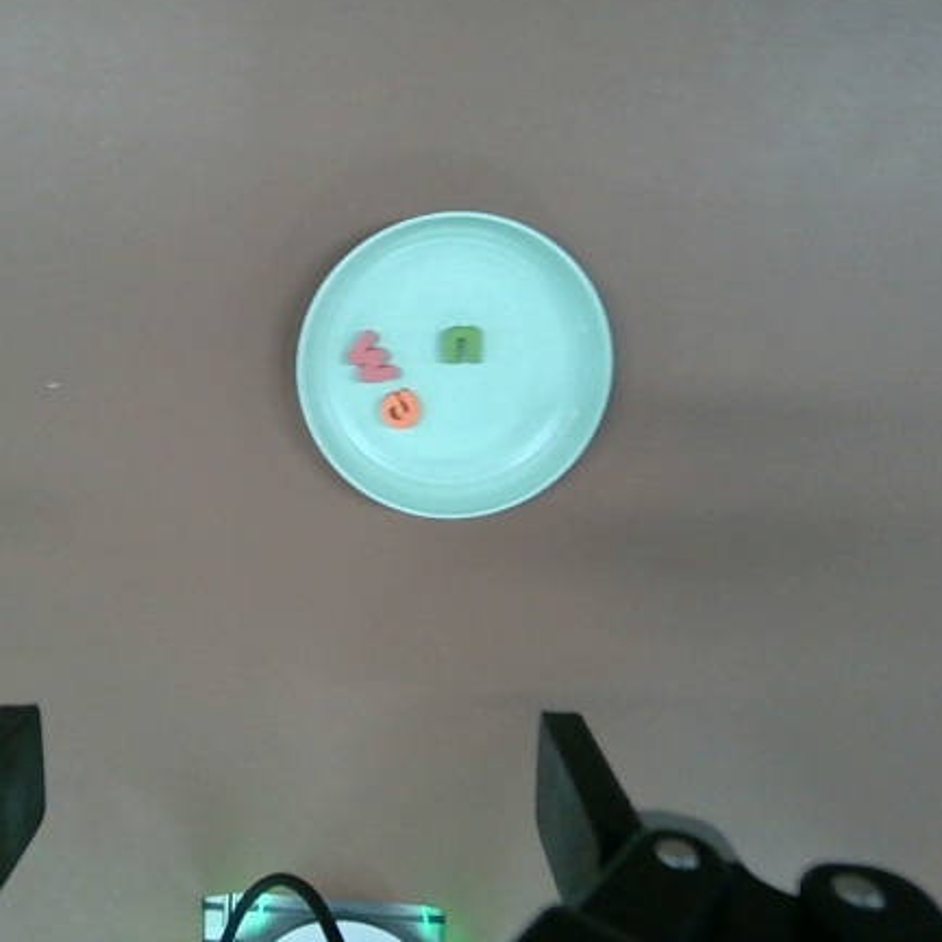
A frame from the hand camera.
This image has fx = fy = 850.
What depth does the camera see the blue plate near (490, 429) at? No need to be exact.
56 cm
How should I move — left/right, up/down — so the gripper aims at the blue plate near (490, 429)? No need to be exact.
11 cm to the right, then 1 cm up
